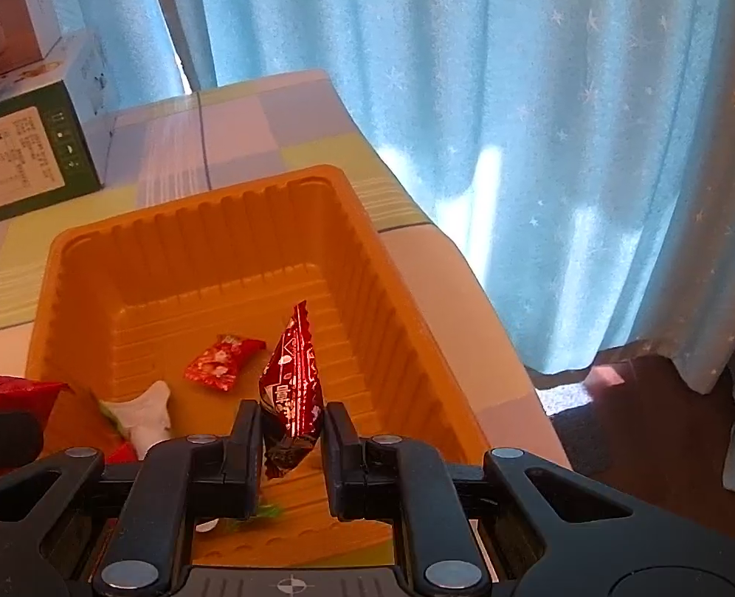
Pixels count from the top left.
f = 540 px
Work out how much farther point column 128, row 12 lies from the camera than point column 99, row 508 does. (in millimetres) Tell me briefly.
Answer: Point column 128, row 12 sits 541 mm further back.
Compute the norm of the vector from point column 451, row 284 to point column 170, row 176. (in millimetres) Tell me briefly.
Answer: My estimate is 308 mm.
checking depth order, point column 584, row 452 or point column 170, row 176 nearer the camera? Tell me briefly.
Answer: Point column 170, row 176 sits closer.
